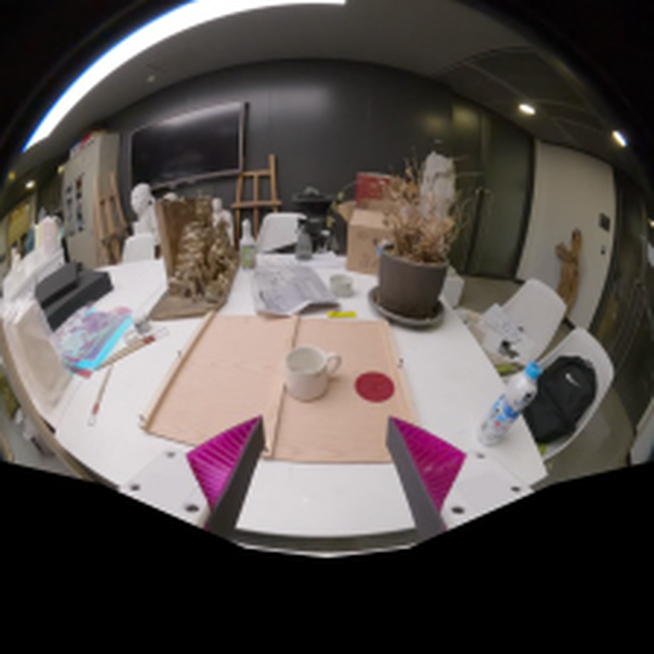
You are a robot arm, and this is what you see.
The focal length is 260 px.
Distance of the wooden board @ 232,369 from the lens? About 58.0 centimeters
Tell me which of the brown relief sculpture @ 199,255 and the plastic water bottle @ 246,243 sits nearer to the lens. The brown relief sculpture
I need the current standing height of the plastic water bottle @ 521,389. About 19.1 centimeters
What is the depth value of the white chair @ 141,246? About 169.4 centimeters
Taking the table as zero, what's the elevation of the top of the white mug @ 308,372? About 8.2 centimeters
